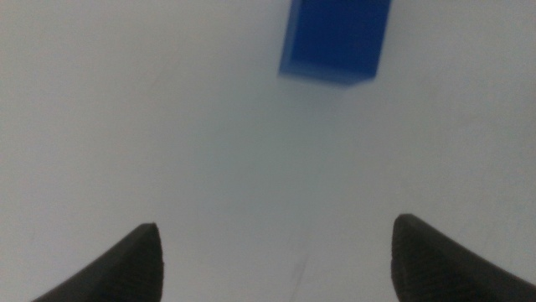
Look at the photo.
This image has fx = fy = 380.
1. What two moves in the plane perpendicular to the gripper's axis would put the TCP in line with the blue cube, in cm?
Right by 3.1 centimeters; up by 5.6 centimeters
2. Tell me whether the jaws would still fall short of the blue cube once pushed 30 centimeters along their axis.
No
